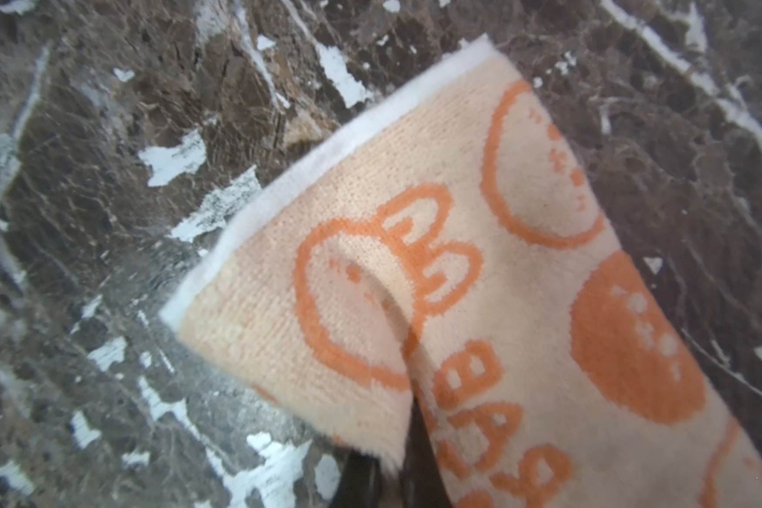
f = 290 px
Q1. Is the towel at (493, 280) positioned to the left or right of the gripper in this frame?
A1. With respect to the fingers, the towel at (493, 280) is located on the right.

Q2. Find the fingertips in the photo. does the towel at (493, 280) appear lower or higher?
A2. The towel at (493, 280) is higher in the photo.

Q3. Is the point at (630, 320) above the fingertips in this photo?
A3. Yes.

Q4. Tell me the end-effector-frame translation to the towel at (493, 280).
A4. In the tool frame, the offset from the fingertips to the towel at (493, 280) is 3.5 cm to the right, 3.6 cm up and 1.7 cm forward.

